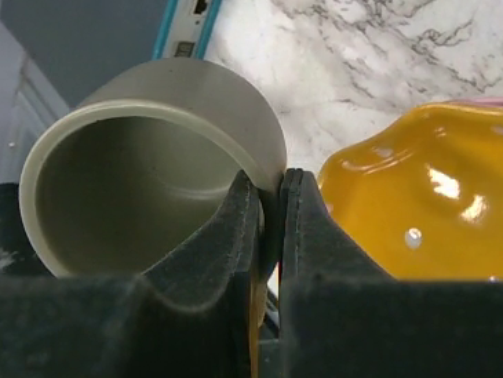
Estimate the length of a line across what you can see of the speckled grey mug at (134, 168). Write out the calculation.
Real size ~ 6.7 cm
Edge pixels: (19, 196), (281, 134)
Size in pixels = sqrt((281 - 19)**2 + (196 - 134)**2) = 269 px
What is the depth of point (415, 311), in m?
0.03
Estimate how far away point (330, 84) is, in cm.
33.0
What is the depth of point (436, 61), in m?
0.28
